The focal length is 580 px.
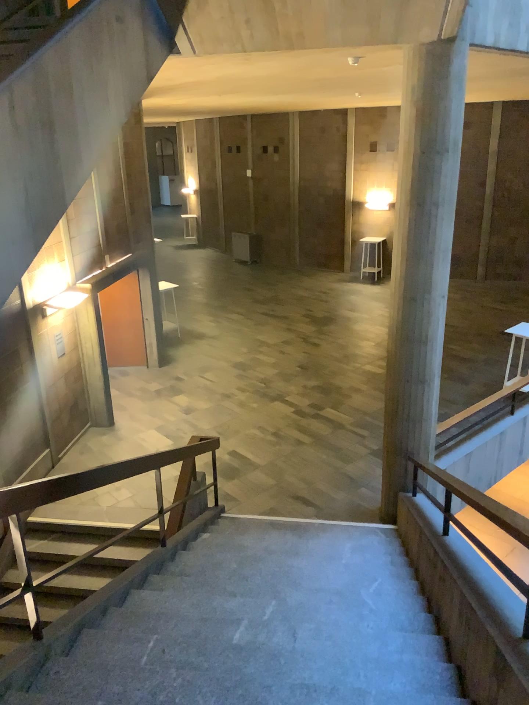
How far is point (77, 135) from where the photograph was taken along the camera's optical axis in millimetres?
3381

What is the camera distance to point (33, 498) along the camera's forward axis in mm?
2596

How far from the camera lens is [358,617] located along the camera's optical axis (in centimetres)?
344

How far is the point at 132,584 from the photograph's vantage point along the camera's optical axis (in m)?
3.81

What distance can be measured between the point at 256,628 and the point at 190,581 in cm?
88

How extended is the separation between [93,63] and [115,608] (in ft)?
10.8

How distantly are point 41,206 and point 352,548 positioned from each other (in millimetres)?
3635

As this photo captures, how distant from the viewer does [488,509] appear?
2738 mm

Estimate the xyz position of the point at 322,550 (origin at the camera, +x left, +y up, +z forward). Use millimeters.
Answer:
(-488, -1704, 4828)

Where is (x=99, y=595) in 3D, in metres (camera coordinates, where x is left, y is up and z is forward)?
(0.96, -1.46, 3.41)

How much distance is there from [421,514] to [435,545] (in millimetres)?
531

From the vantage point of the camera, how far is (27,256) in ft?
9.53

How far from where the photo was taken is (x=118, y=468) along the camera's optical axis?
11.0 feet

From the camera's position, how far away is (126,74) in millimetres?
4246

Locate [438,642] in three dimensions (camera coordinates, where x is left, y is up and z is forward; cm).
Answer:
(-94, -160, 314)

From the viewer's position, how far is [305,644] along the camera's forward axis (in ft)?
10.0

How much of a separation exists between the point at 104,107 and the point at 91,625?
3.17 meters
